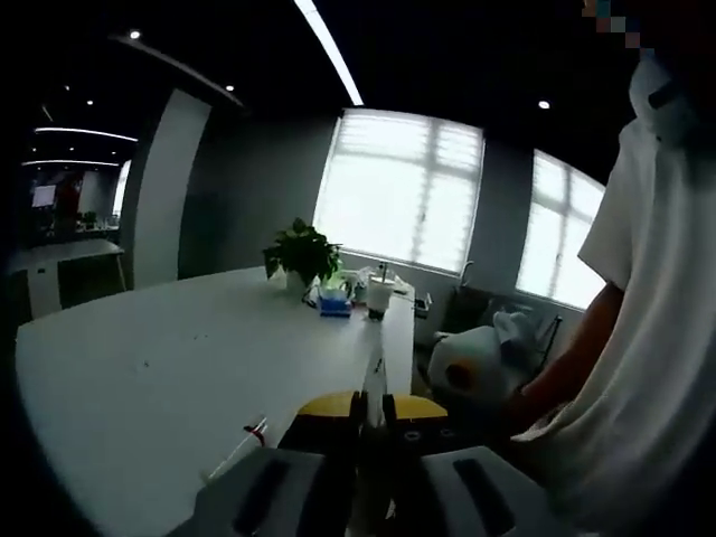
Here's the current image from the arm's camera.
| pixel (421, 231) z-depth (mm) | 2432 |
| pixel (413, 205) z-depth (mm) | 2404 |
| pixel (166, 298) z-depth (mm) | 692 |
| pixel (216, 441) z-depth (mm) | 259 |
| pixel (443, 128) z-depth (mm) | 2193 |
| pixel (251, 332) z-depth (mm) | 659 |
